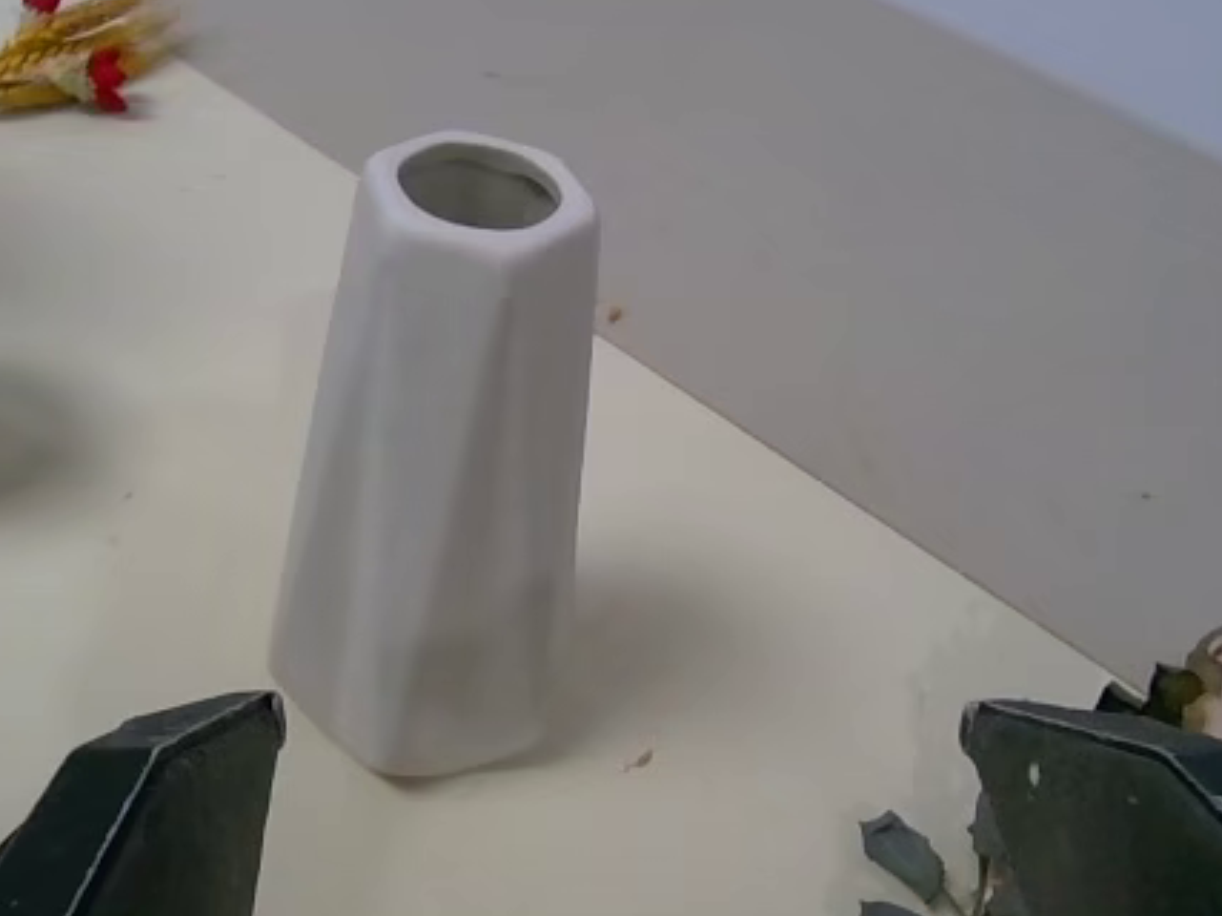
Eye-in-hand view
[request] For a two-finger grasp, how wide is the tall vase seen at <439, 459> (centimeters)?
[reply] 5.7 centimeters
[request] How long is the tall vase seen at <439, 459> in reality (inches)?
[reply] 5.6 inches
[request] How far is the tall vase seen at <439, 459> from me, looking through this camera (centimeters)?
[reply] 21.9 centimeters
